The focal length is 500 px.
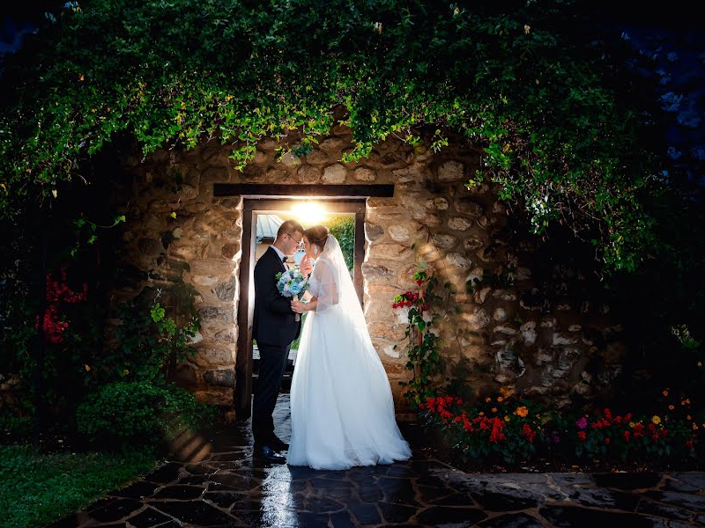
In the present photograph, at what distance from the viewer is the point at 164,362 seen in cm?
532

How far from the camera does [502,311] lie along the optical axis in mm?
5281

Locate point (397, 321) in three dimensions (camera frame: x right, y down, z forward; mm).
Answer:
(487, 623, 5361)

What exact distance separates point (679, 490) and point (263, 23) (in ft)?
15.5

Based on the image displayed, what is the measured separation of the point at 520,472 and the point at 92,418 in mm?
3637

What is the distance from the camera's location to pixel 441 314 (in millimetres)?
5301

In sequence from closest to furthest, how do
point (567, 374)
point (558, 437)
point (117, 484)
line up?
1. point (117, 484)
2. point (558, 437)
3. point (567, 374)

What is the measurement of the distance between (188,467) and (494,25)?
427cm

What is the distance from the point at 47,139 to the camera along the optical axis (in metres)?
4.05

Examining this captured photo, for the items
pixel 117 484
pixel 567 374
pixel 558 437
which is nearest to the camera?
pixel 117 484

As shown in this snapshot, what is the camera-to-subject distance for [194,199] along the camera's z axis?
550 cm

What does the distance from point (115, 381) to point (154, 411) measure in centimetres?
84

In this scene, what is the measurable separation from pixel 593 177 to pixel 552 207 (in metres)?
0.40

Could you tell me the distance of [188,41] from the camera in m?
3.89

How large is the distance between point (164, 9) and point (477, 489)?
4398mm

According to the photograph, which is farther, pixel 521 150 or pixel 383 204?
pixel 383 204

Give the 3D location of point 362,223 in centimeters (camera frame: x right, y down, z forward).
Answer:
(11, -45, 557)

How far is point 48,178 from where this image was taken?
414 cm

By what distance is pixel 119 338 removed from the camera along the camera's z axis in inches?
200

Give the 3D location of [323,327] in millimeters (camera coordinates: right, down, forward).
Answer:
(-257, 569, 4408)

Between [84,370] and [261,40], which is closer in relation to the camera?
[261,40]

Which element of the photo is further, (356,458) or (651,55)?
(651,55)

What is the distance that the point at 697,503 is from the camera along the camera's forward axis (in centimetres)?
349
